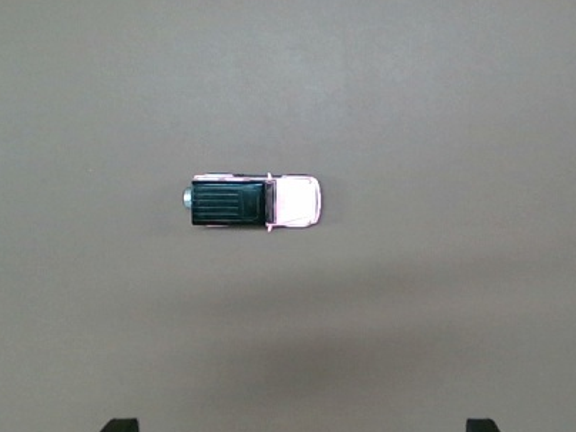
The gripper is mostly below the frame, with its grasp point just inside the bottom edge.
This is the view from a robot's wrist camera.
[request] What movement along the gripper's own three axes takes its tips to the pink jeep at (255, 201)?
[reply] Left by 7.0 cm, up by 4.6 cm, forward by 37.1 cm
